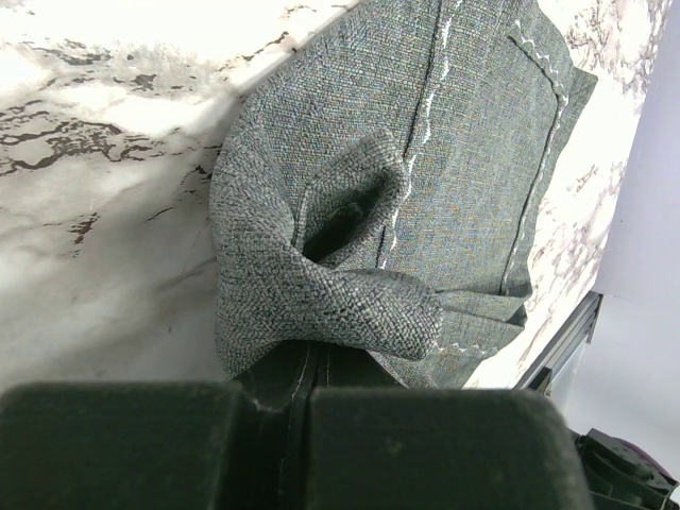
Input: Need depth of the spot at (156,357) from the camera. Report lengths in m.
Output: 0.117 meters
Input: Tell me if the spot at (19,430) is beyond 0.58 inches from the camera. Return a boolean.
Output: true
